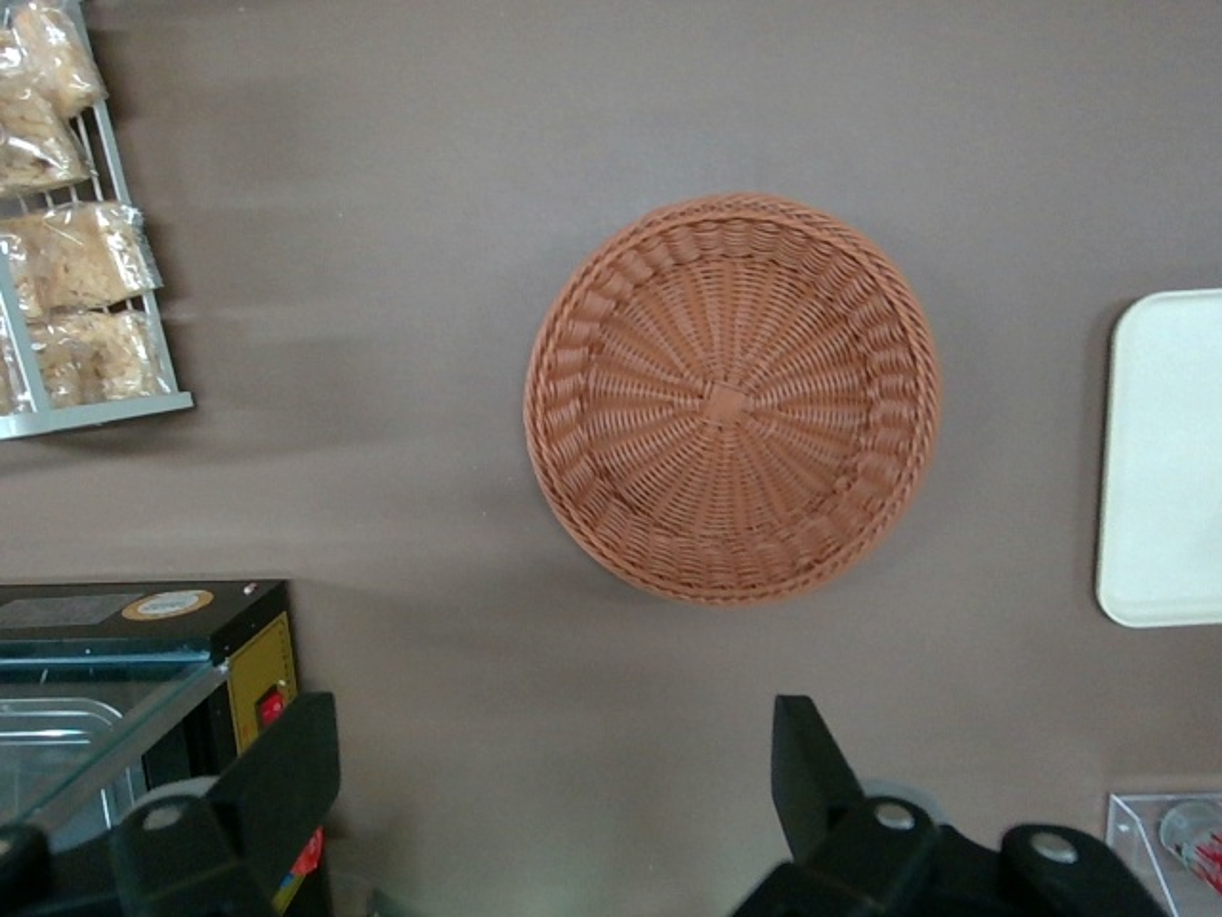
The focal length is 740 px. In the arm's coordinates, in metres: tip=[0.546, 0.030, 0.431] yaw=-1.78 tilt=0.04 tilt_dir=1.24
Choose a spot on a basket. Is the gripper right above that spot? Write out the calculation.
Basket: at (732, 381)
Spot straight below the gripper: (616, 448)
Gap right in the image ≈ 0.088 m
Gap up in the image ≈ 0.051 m
Image right, in the arm's axes = (cos(yaw), sin(yaw)) = (cos(-1.78), sin(-1.78)) = (-0.208, -0.978)
Image up, in the arm's axes = (-sin(yaw), cos(yaw)) = (0.978, -0.208)
Move = gap right × image right + gap up × image up = 0.088 × (-0.208, -0.978) + 0.051 × (0.978, -0.208) = (0.032, -0.097) m
Target = tip + move = (0.546, 0.030) + (0.032, -0.097) = (0.578, -0.067) m
Distance to move = √(0.032² + (-0.097)²) = 0.102 m
Lined up (within 0.02 m)? 0.102 ≥ 0.02, so no
